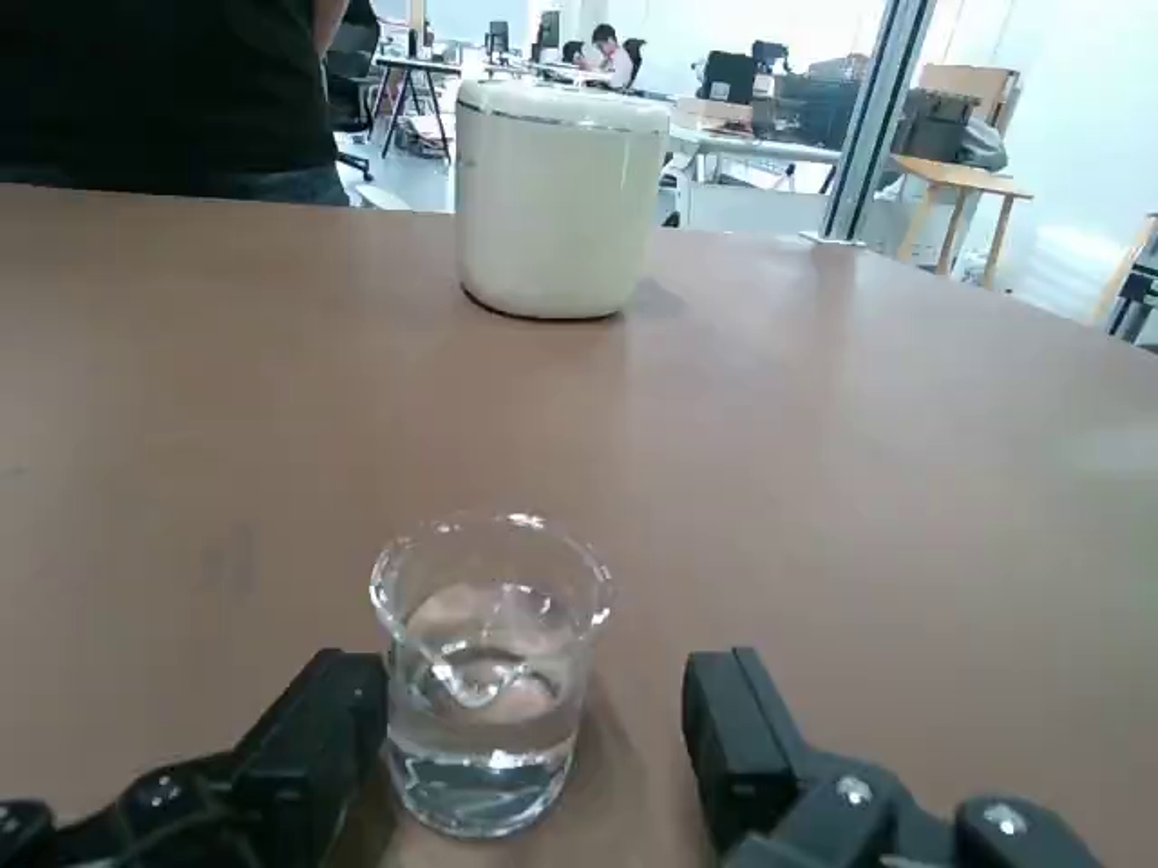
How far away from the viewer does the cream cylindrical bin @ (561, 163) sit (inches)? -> Maybe 16.1 in.
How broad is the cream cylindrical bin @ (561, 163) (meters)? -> Something like 0.129 m.
